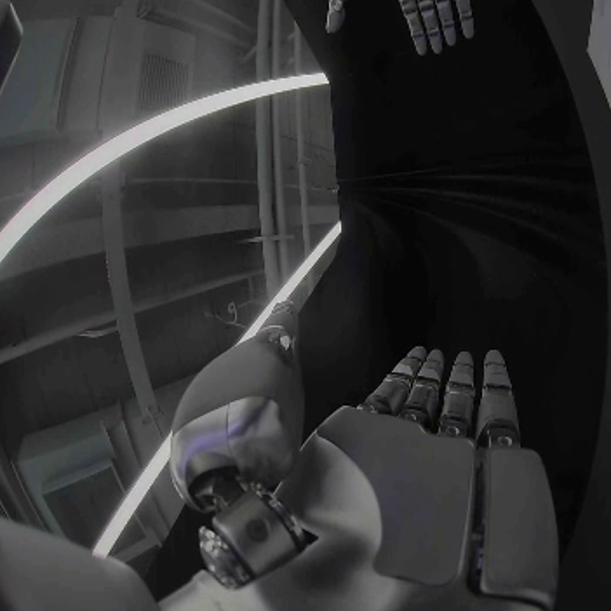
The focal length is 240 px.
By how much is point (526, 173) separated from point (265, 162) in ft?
6.348

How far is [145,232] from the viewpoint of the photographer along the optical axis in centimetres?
173.1

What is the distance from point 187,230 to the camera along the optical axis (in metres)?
1.914

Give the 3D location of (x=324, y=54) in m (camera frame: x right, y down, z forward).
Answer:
(0.073, -1.413, 1.283)

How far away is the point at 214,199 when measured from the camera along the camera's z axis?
6.961 ft

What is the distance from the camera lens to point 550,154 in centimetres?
49.3

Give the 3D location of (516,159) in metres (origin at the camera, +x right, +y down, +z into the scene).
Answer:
(0.846, -0.471, 0.620)

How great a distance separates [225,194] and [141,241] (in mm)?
868

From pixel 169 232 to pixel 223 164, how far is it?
0.761 metres

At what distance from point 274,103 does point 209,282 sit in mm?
1520

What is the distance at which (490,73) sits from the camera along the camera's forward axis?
2.047ft

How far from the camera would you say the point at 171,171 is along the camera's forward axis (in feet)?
6.043

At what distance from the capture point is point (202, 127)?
1932 mm

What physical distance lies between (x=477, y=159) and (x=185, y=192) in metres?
2.246

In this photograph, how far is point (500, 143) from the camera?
0.666m

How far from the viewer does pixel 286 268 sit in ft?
7.415

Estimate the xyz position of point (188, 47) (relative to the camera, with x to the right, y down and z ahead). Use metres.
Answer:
(-1.331, -2.040, 1.720)

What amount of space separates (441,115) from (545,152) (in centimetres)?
54.9
